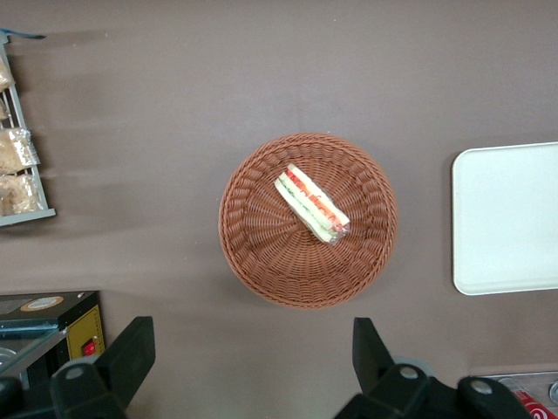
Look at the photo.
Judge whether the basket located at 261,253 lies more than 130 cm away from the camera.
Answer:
No
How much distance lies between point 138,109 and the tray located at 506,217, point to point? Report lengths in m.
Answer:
Looks like 0.682 m.
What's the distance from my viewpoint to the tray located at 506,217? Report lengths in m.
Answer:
0.605 m, roughly.
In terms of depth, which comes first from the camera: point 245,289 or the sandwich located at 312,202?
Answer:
Pretty sure it's the sandwich located at 312,202.
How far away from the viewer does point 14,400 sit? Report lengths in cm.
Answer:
Roughly 9.6 cm.
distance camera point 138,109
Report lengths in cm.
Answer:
58.5 cm or so.
